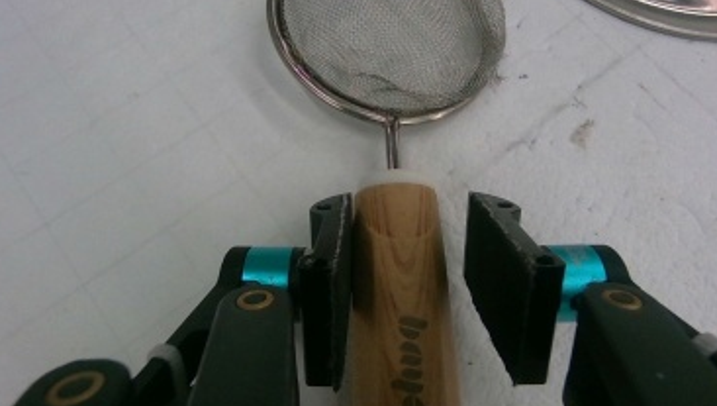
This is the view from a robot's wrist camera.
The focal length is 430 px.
Q1. camera to the surface at (x=218, y=73) distance pls
Reply in plain English.
A1. The surface at (x=218, y=73) has a depth from the camera of 5 inches.

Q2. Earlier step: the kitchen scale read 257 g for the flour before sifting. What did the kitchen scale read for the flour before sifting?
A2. 257 g

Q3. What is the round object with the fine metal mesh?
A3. It is a small strainer, or sieve.

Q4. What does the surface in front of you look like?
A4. It is a whitish surface with faint lines and a few marks or smudges.

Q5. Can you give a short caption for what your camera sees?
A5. A robot gripper's open jaws are on either side of the wooden handle of a small mesh strainer.

